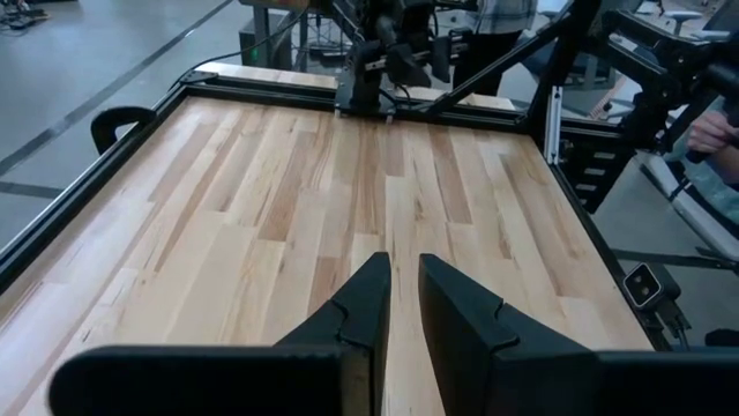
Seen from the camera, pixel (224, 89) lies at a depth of 0.787 meters.
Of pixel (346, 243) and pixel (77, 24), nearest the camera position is pixel (346, 243).
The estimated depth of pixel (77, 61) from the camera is 2.826 meters.
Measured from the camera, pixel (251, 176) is 0.597 meters away.
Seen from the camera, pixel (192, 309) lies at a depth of 0.407 meters.
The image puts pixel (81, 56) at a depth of 2.917 meters.
